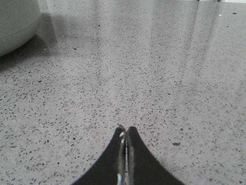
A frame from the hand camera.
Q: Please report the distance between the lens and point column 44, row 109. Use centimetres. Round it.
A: 19 centimetres
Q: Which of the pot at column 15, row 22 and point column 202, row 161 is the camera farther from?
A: the pot at column 15, row 22
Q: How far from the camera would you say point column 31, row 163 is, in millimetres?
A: 147 millimetres
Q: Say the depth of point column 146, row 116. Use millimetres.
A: 186 millimetres
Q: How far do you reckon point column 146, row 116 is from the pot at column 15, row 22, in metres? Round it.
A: 0.20 metres
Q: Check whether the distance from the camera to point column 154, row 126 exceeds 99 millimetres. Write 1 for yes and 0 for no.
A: 1
